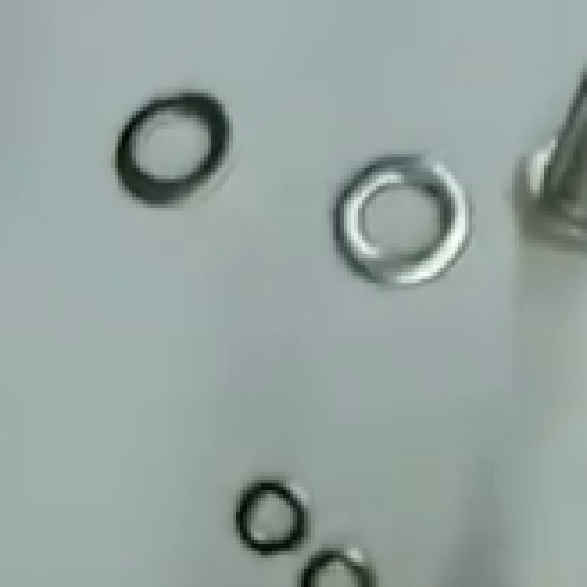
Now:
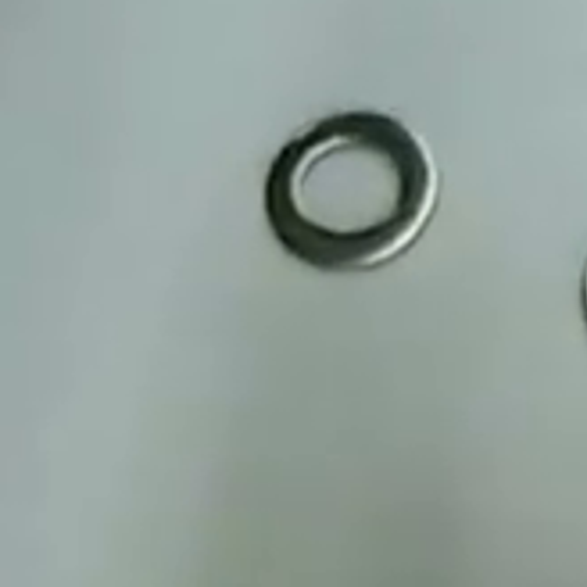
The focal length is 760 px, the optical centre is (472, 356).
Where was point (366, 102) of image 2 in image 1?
[194, 86]
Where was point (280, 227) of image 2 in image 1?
[125, 176]
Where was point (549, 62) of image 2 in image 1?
[333, 44]
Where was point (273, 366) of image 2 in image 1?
[115, 277]
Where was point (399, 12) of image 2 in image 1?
[225, 9]
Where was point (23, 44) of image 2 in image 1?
out of view
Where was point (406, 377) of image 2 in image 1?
[204, 283]
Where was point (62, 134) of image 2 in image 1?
out of view
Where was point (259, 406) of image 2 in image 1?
[104, 305]
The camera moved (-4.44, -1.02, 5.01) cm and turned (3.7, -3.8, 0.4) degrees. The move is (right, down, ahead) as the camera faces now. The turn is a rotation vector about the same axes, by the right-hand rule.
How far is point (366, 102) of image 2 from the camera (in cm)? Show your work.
Same point in image 1: (194, 86)
Lens distortion: too large to triangulate
Depth by eye: about 15.9 cm
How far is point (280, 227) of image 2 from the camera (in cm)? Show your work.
Same point in image 1: (125, 176)
Lens distortion: too large to triangulate
Depth by eye: about 15.0 cm
